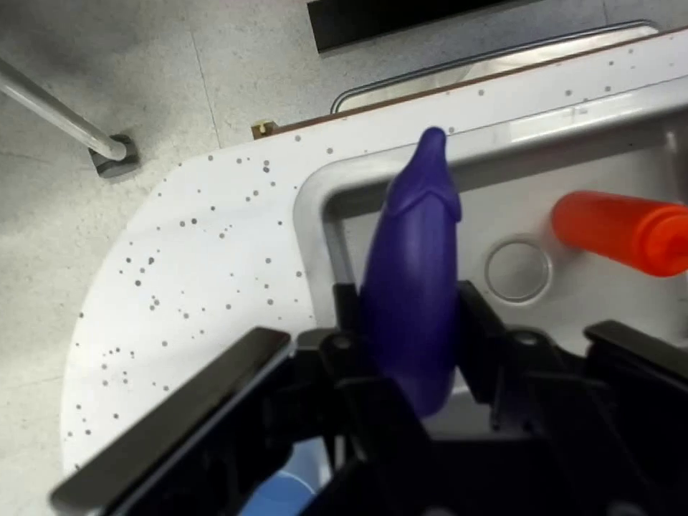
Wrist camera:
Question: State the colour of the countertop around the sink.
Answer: The countertop is white with grey speckles.

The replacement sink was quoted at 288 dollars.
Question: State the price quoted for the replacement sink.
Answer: The replacement sink was quoted at 288 dollars.

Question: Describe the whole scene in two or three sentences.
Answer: A black gripper holds a purple toy eggplant above a metal sink set in a white, speckled countertop. A red-orange bottle-like object lies in the sink, and something blue is partly visible near the bottom of the view. Beyond the counter there is a pale grey floor with a metal leg standing on it.

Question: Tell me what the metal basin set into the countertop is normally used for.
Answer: Washing things

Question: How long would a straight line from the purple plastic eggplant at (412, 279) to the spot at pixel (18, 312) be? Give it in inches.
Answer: 35.4 inches.

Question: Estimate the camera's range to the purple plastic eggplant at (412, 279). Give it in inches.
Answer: 5.7 inches.

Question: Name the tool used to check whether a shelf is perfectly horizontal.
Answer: A spirit level

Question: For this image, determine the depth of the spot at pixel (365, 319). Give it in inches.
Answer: 6.0 inches.

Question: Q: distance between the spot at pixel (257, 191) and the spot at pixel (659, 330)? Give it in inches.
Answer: 10.4 inches.

